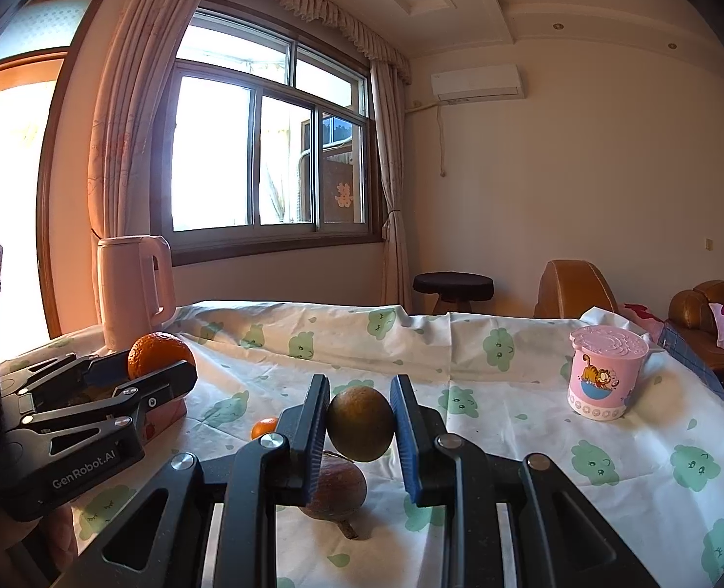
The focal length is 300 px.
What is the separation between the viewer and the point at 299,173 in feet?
6.107

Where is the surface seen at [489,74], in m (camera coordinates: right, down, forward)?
(1.062, -1.831, 1.828)

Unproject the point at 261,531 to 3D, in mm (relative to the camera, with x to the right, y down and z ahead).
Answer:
(-20, 47, 43)

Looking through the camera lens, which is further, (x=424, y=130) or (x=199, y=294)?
(x=424, y=130)

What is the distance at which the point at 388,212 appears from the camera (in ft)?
7.881

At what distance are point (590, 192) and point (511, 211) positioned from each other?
709 millimetres

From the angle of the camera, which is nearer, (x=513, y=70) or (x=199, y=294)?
(x=199, y=294)

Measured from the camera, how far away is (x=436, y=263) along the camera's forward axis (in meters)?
2.576

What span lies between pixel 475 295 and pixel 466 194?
0.923 m

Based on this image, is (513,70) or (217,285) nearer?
(217,285)

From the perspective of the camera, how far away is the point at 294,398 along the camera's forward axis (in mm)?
329

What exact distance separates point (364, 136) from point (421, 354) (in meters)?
2.333

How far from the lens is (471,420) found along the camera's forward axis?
0.889 ft

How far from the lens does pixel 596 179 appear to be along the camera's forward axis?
164.2 cm

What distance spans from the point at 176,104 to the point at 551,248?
2.604 meters

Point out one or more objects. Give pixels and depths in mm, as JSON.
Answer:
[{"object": "purplish fruit", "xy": [342, 487], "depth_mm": 155}, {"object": "smooth green-brown oval fruit", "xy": [360, 423], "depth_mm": 98}]

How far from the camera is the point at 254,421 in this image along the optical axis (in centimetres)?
27.6

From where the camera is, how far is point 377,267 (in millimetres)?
2460
